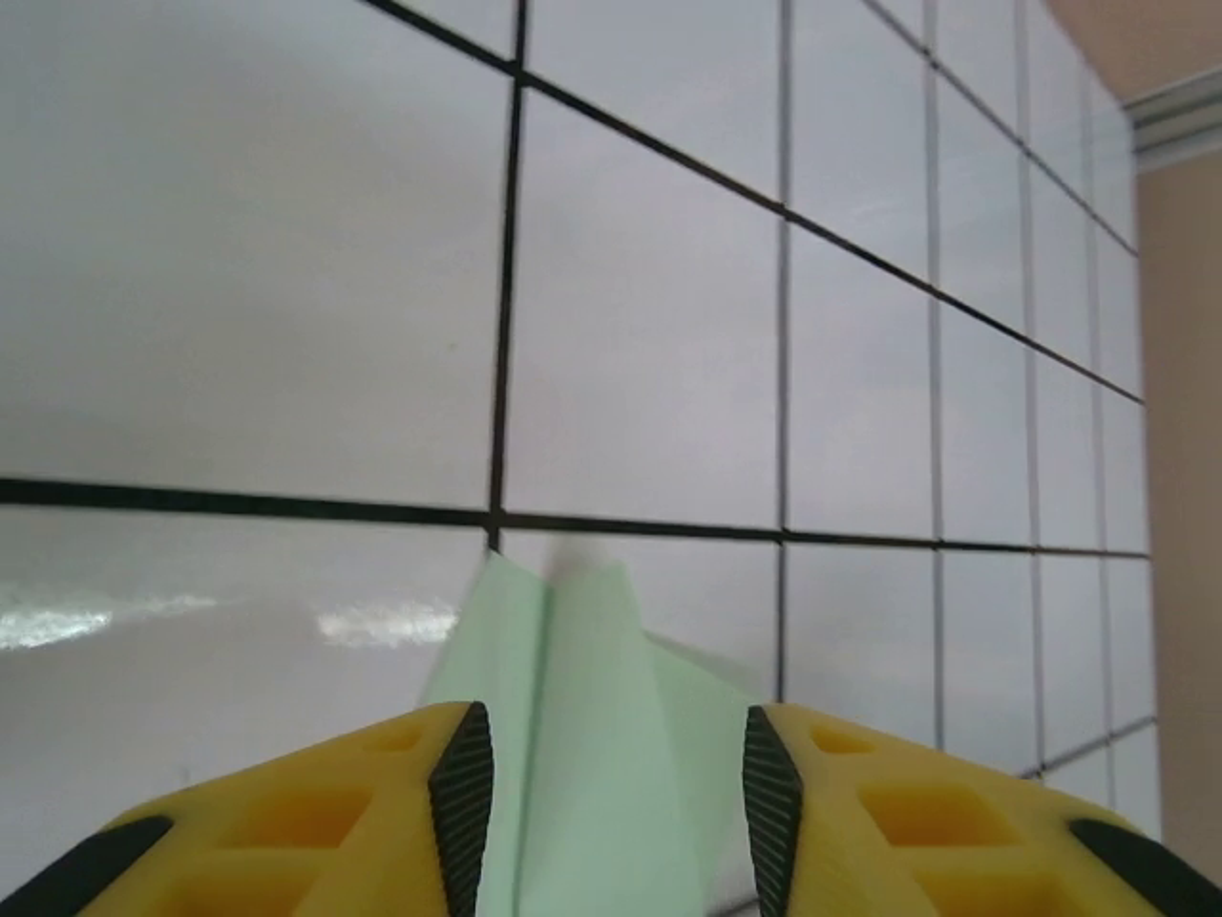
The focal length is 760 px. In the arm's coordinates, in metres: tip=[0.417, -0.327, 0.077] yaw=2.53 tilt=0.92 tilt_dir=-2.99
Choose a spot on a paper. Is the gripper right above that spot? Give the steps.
Paper: at (617, 721)
Spot straight below the gripper: (381, 676)
Offset right in the image ≈ 0.060 m
Offset up in the image ≈ -0.016 m
Image right, in the arm's axes = (cos(yaw), sin(yaw)) = (cos(2.53), sin(2.53)) = (-0.819, 0.574)
Image up, in the arm's axes = (-sin(yaw), cos(yaw)) = (-0.574, -0.819)
Move = offset right × image right + offset up × image up = 0.060 × (-0.819, 0.574) + (-0.016) × (-0.574, -0.819) = (-0.040, 0.048) m
Target = tip + move = (0.417, -0.327) + (-0.040, 0.048) = (0.377, -0.279) m
Length of the move = √((-0.040)² + 0.048²) = 0.062 m
Lined up (within 0.02 m)? 0.062 ≥ 0.02, so no
